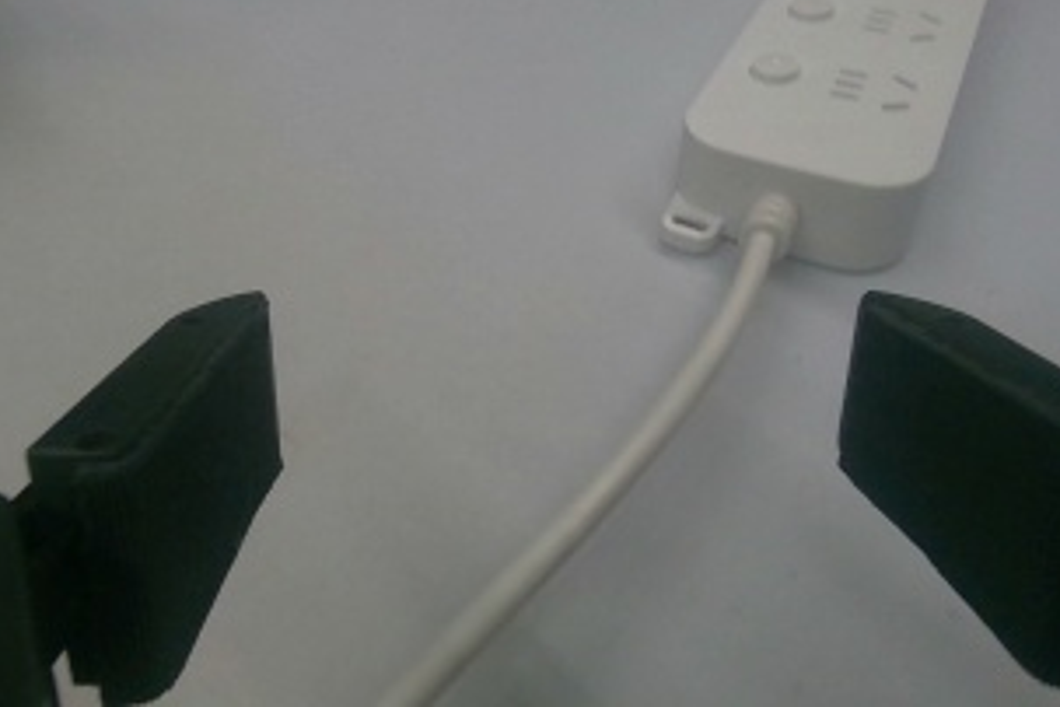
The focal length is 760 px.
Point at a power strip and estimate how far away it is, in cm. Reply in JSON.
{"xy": [816, 117], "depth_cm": 21.0}
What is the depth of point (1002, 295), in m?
0.201
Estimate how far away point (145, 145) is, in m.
0.293
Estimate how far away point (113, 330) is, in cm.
22.5
